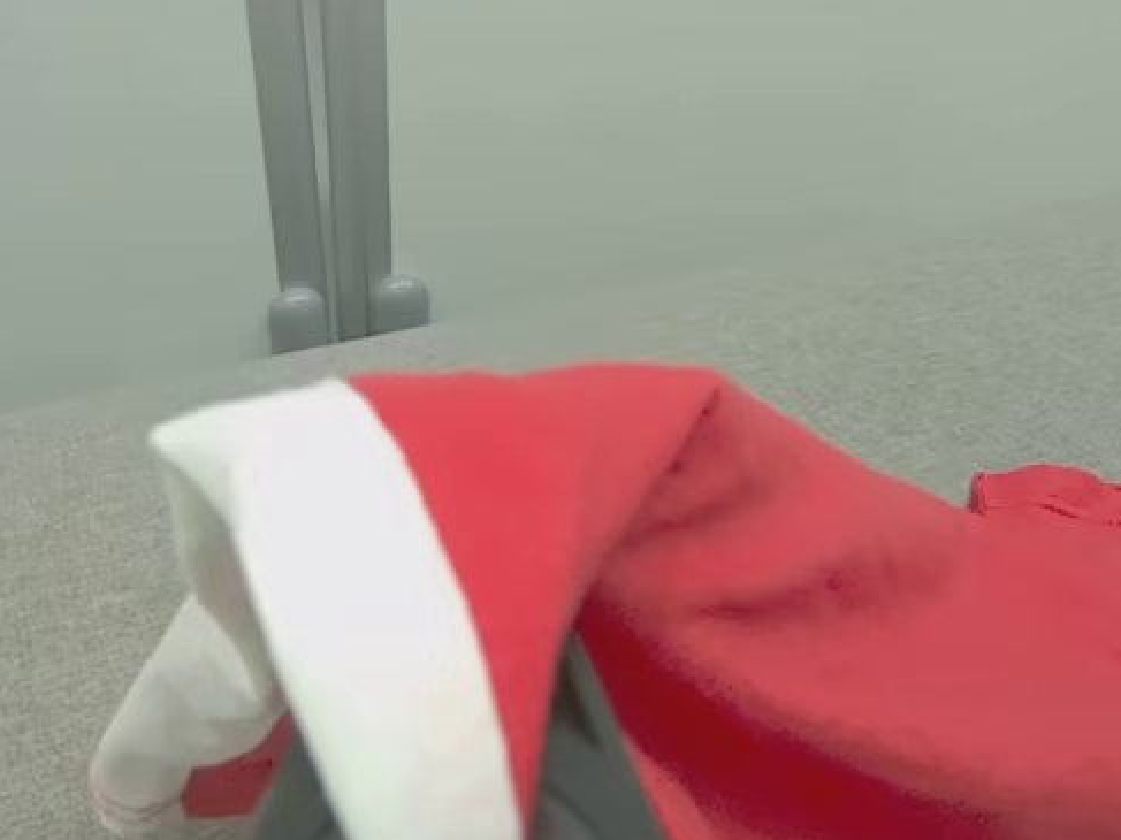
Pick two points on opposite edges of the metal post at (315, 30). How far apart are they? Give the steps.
Physical span ≈ 7.8 cm
Opposite edges: (249, 36), (384, 25)
Apparent span = sqrt((384 - 249)^2 + (36 - 25)^2) = 135 px
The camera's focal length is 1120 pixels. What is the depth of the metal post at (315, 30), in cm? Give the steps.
Depth = focal length * physical span / apparent span = 1120 * 7.8 / 135 = 64.7 cm
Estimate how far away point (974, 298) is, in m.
0.463
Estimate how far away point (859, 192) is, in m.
0.844
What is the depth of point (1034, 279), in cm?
47.9
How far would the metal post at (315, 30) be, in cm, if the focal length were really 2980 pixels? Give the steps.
Depth = focal length * physical span / apparent span = 2980 * 7.8 / 135 = 172.2 cm
